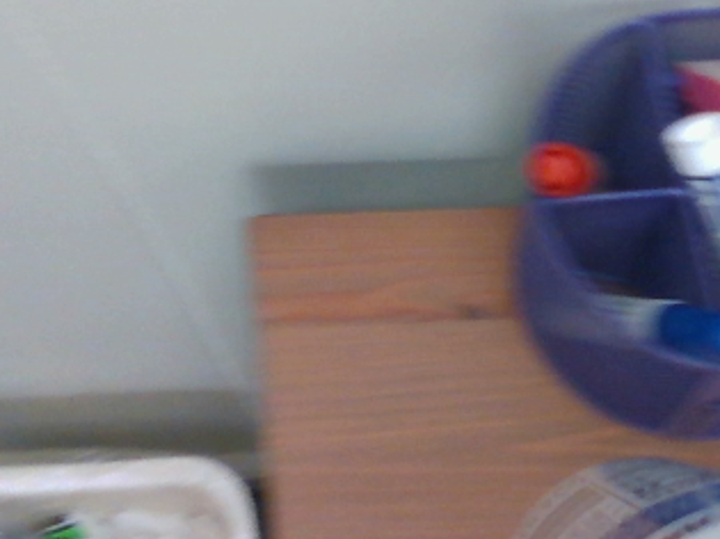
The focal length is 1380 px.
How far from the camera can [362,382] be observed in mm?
545

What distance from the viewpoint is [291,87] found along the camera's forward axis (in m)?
0.57

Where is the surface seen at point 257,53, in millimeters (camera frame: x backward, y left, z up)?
(-541, 40, 84)

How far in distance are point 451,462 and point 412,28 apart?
16.7 centimetres

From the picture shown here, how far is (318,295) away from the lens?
0.56 metres

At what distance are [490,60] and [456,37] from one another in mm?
24

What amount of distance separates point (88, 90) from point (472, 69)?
0.15 m

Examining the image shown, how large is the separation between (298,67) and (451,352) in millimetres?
129

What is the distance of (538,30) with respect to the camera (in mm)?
527

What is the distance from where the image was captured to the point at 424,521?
1.733 ft

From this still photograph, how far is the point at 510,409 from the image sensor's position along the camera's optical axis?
1.770ft

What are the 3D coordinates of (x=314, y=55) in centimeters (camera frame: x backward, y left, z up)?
(-54.3, 1.8, 8.4)

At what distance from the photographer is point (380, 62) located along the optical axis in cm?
54.9

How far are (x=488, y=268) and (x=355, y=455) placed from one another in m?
0.09

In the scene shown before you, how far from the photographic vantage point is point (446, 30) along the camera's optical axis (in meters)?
0.53

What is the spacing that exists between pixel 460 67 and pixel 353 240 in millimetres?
83

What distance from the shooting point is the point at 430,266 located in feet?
1.84

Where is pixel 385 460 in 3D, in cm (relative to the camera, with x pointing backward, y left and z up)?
(-53.6, -1.0, -7.2)
